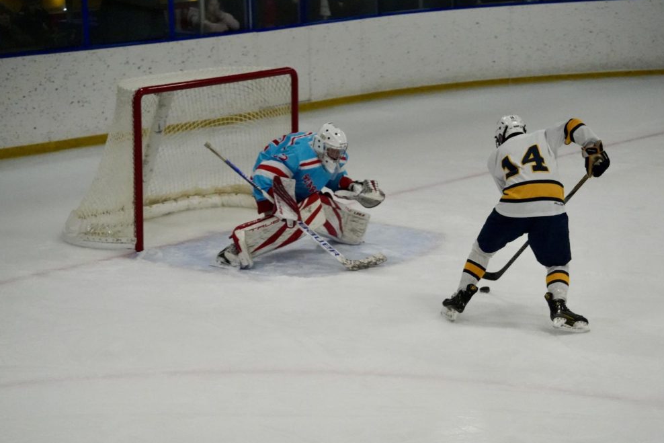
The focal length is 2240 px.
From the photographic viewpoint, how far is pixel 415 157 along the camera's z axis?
594 inches

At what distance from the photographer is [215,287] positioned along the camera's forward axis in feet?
32.4

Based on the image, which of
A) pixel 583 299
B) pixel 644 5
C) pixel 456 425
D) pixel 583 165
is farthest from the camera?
pixel 644 5

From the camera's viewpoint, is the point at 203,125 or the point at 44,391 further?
the point at 203,125

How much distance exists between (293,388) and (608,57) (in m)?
13.7

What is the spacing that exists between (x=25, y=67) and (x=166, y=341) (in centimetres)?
658

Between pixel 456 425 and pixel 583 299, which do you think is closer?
pixel 456 425

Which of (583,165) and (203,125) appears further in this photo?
(583,165)

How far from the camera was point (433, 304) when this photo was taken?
941 cm

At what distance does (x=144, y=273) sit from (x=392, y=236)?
64.3 inches

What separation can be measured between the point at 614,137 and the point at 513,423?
9.11 meters

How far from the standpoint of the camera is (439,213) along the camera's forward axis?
1227 centimetres

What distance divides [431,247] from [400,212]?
1325 millimetres

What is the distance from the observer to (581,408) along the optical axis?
289 inches

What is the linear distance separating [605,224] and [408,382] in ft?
13.8

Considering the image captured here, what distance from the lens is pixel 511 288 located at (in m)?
9.83

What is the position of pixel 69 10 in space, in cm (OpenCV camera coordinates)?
(-178, -143, 1525)

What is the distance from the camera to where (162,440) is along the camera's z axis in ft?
22.7

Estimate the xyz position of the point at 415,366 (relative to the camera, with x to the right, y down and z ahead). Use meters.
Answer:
(0.30, 0.52, 8.06)

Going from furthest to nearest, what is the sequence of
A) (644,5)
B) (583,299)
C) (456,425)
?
(644,5) > (583,299) > (456,425)

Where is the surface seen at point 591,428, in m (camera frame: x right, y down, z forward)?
(0.81, 0.65, 7.03)

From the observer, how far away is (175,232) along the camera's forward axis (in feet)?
38.1

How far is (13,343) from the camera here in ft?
28.1
